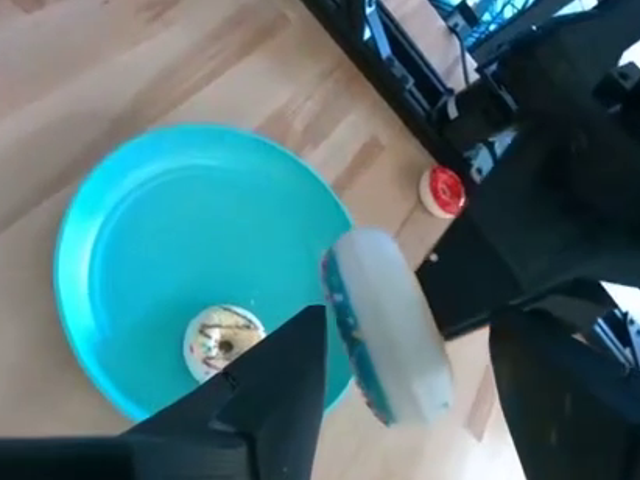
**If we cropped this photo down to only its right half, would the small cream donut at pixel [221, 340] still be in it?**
no

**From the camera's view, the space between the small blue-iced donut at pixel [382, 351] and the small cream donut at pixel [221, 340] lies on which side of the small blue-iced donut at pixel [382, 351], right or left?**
left

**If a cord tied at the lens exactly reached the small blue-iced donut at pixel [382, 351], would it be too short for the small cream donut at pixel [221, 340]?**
yes

